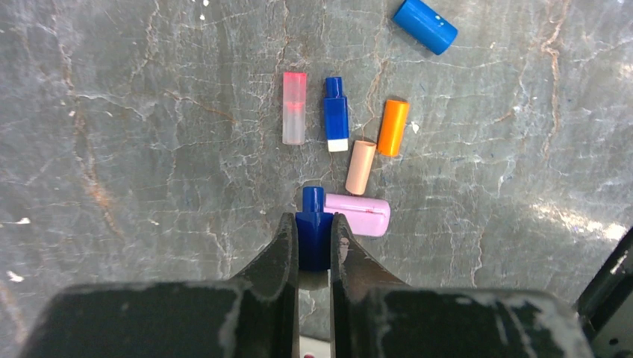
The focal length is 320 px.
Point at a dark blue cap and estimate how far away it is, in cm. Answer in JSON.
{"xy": [313, 237], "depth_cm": 11.1}
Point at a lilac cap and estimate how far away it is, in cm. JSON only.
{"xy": [360, 215], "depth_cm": 18.8}
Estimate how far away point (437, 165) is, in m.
0.195
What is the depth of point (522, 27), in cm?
16.9
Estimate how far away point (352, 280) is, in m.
0.076
